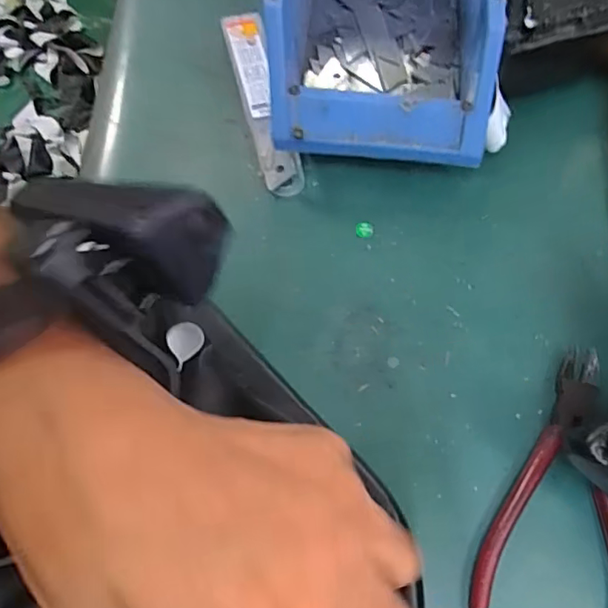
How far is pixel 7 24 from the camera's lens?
1.34 meters

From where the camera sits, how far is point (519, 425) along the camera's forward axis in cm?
25.8

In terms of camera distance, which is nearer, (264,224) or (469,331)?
(469,331)

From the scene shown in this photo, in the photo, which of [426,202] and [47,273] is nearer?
[47,273]

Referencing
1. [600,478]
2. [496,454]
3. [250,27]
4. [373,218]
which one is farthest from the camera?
[250,27]

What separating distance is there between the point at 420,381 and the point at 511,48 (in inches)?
7.60

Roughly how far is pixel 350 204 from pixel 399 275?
5.4 centimetres

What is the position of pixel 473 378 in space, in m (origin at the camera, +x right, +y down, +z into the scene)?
(0.092, 0.041, 0.271)

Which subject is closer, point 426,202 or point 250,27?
point 426,202

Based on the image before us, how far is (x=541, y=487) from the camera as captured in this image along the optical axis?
239 mm

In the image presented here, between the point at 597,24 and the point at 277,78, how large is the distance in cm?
18.4

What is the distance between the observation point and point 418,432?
0.26 metres

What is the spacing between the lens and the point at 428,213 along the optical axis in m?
0.32

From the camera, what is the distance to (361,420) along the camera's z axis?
0.27 metres

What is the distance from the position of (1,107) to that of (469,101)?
52.19 inches

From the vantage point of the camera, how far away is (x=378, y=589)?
0.464 ft

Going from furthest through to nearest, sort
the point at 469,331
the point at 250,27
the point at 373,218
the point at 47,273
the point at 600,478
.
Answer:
the point at 250,27, the point at 373,218, the point at 469,331, the point at 600,478, the point at 47,273

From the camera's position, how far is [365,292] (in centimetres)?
29.7

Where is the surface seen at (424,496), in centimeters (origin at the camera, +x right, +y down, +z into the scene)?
(6.1, 9.8, 25.0)

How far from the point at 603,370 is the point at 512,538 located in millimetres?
101

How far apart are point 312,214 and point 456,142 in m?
0.09

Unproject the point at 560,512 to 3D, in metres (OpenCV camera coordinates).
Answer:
(0.128, 0.104, 0.235)

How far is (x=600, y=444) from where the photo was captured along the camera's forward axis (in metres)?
0.20
